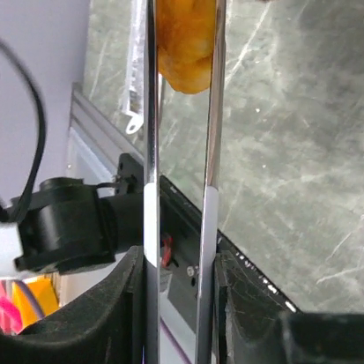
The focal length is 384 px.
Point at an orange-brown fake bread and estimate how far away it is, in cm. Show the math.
Location: (186, 44)
Opposite edges: (157, 47), (213, 47)
Size in the image = 213 − 157 = 56 px
Real size ≈ 2.2 cm
Distance from the camera = focal length × real size ÷ size in the image = 384 × 2.2 ÷ 56 = 15.1 cm
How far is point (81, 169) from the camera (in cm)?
61.0
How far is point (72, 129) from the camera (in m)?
0.621
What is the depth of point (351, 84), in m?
0.238
